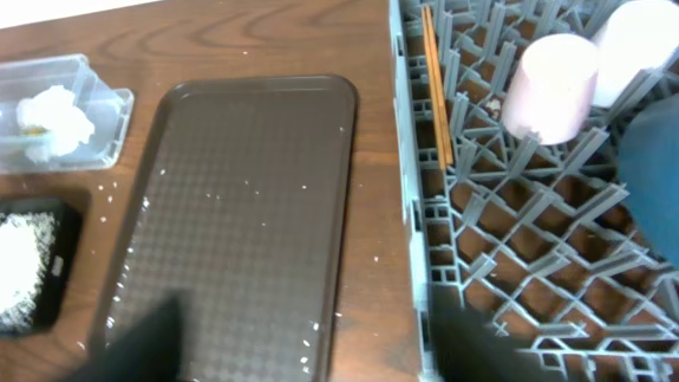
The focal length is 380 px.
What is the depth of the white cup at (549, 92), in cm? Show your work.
Actual size ≈ 8.9 cm
Opposite edges: (538, 135), (565, 35)
Apparent size = √((565 - 538)² + (135 - 35)²) = 104 px
Depth = focal length × actual size / apparent size = 380 × 8.9 / 104 = 32.5 cm
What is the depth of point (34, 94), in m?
0.634
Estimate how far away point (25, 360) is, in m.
0.489
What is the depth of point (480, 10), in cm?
47.1
